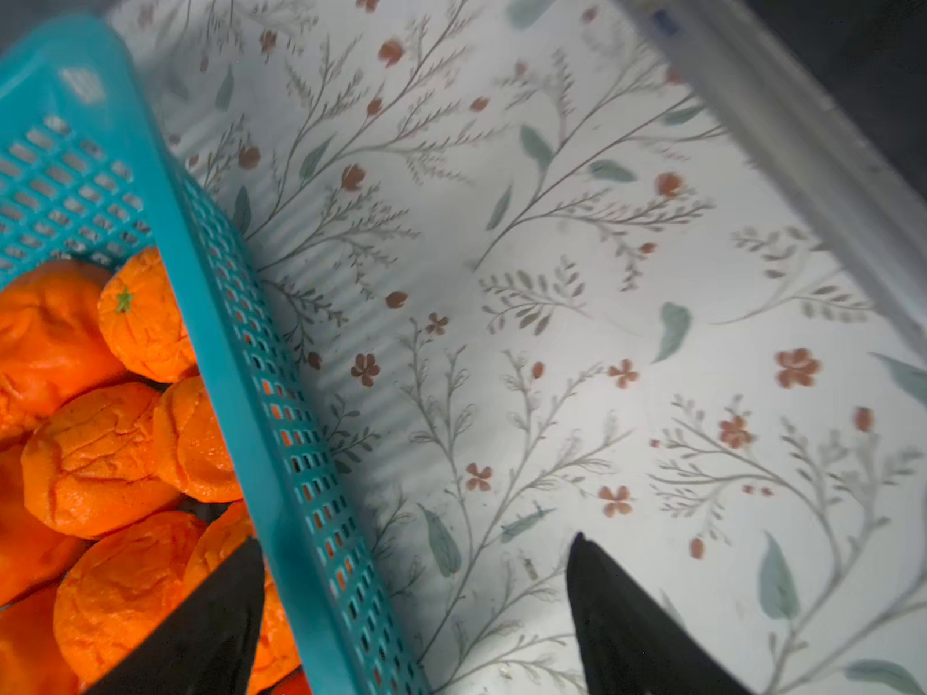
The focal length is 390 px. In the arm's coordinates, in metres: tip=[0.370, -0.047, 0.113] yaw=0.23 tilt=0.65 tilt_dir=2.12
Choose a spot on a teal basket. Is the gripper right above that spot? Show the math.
Teal basket: pixel (35, 172)
Spot straight below the gripper: (472, 482)
Gap right in the picture ≈ -0.203 m
Gap up in the picture ≈ 0.139 m
Picture right, in the arm's axes = (cos(yaw), sin(yaw)) = (cos(0.23), sin(0.23)) = (0.974, 0.228)
Picture up, in the arm's axes = (-sin(yaw), cos(yaw)) = (-0.228, 0.974)
Move = gap right · picture right + gap up · picture up = -0.203 · (0.974, 0.228) + 0.139 · (-0.228, 0.974) = (-0.229, 0.089) m
Goal = tip + move = (0.370, -0.047) + (-0.229, 0.089) = (0.141, 0.042) m
Distance to move = √((-0.229)² + 0.089²) = 0.246 m
Lined up (within 0.02 m)? 0.246 ≥ 0.02, so no
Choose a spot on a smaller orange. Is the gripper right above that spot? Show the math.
Smaller orange: pixel (193, 459)
Spot straight below the gripper: (472, 482)
Gap right in the picture ≈ -0.106 m
Gap up in the picture ≈ 0.015 m
Picture right, in the arm's axes = (cos(yaw), sin(yaw)) = (cos(0.23), sin(0.23)) = (0.974, 0.228)
Picture up, in the arm's axes = (-sin(yaw), cos(yaw)) = (-0.228, 0.974)
Move = gap right · picture right + gap up · picture up = -0.106 · (0.974, 0.228) + 0.015 · (-0.228, 0.974) = (-0.107, -0.010) m
Goal = tip + move = (0.370, -0.047) + (-0.107, -0.010) = (0.263, -0.057) m
Distance to move = √((-0.107)² + (-0.010)²) = 0.107 m
Lined up (within 0.02 m)? 0.107 ≥ 0.02, so no
